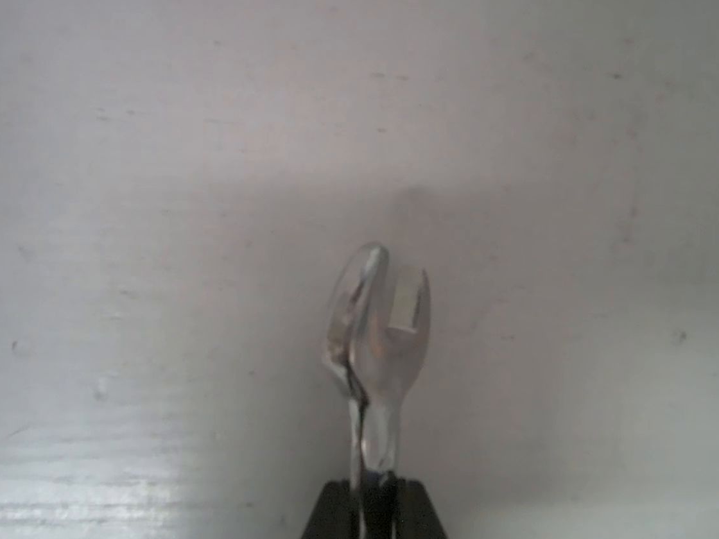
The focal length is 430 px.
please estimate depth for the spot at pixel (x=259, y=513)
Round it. 10 cm from the camera.
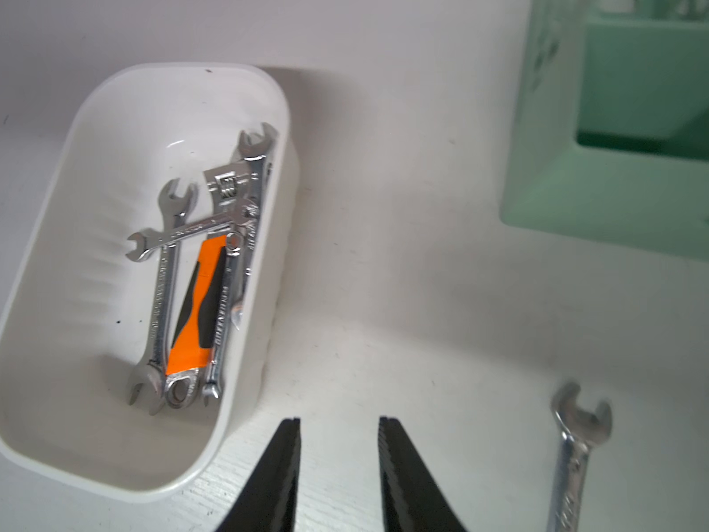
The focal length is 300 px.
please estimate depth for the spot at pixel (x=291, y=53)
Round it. 27 cm from the camera.
